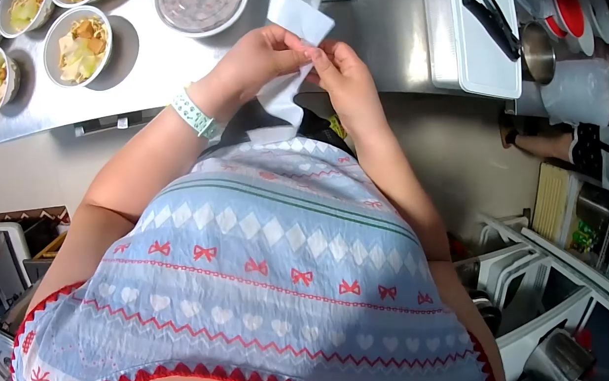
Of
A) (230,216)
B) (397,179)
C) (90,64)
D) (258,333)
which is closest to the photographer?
(258,333)

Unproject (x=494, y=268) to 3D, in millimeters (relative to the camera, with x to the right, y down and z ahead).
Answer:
(895, 352, 1177)

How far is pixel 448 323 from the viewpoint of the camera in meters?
0.216

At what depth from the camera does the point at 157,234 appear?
21.1 cm

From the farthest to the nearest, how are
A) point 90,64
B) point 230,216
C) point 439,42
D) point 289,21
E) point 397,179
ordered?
point 439,42 > point 90,64 > point 397,179 > point 289,21 > point 230,216

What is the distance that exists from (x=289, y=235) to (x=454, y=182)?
1.695 m

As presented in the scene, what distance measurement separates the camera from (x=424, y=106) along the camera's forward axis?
4.641ft

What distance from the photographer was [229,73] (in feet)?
1.006

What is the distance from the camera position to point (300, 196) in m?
0.268

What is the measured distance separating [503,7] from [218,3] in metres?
0.563

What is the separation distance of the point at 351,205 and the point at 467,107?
1.583 m

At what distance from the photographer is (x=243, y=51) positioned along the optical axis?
0.318 metres

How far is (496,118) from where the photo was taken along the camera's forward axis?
5.183 feet

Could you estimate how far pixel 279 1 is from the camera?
290 mm

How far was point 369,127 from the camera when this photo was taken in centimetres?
34.8

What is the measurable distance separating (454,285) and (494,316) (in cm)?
98.5

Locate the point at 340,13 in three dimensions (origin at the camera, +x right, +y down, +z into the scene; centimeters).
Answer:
(8.1, -34.9, 52.8)

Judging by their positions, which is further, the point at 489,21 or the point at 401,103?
the point at 401,103

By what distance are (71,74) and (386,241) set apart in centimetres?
60.6

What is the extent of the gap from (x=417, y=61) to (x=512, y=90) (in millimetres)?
226

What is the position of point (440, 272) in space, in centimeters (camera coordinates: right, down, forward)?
(17.1, 10.0, 34.0)

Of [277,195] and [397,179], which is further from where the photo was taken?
[397,179]

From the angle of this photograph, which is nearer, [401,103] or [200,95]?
[200,95]
